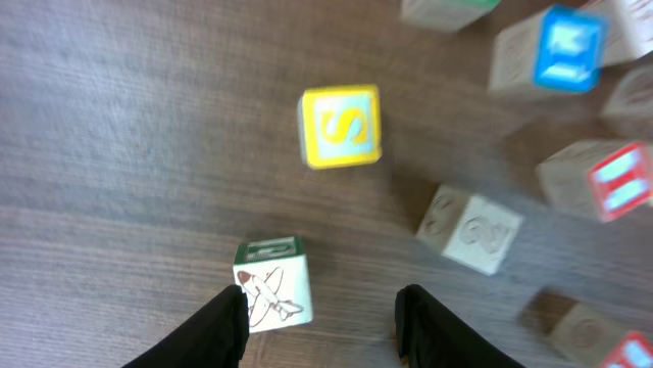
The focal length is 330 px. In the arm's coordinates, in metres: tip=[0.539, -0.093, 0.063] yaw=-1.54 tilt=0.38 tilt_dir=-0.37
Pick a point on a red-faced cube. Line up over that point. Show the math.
Red-faced cube: at (595, 175)
Where the gripper would land: (308, 254)
Offset right in the picture ≈ 0.132 m
Offset up in the picture ≈ 0.033 m
Picture right, in the arm's axes = (cos(yaw), sin(yaw)) = (cos(-1.54), sin(-1.54)) = (0.031, -1.000)
Picture up, in the arm's axes = (-sin(yaw), cos(yaw)) = (1.000, 0.031)
Move = offset right × picture right + offset up × picture up = 0.132 × (0.031, -1.000) + 0.033 × (1.000, 0.031) = (0.037, -0.131) m
Target = tip + move = (0.539, -0.093) + (0.037, -0.131) = (0.576, -0.224) m
Length of the move = √(0.037² + (-0.131)²) = 0.136 m
Lined up before the move (within 0.02 m)? 0.136 ≥ 0.02, so no
